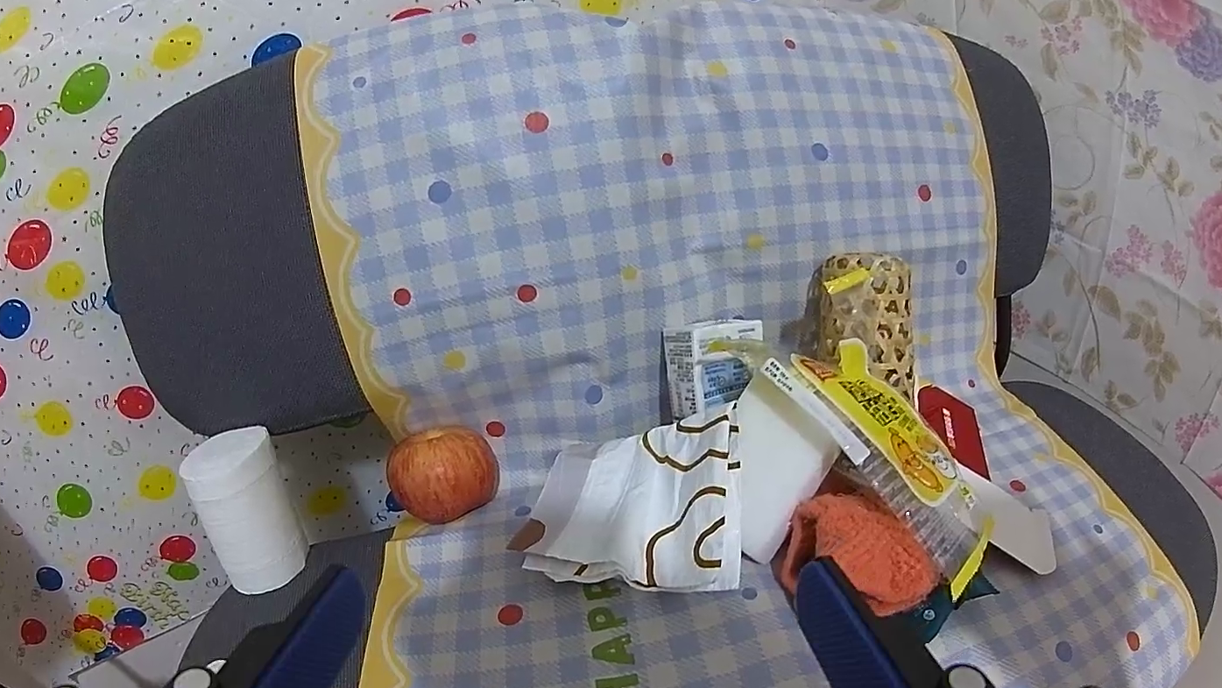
**Question:** left or right: which way does the white paper roll go to reach the red apple?
**Answer:** right

**Question:** With the gripper fingers opening to 4.7 centimetres, is the red apple too wide to fit between them?
**Answer:** yes

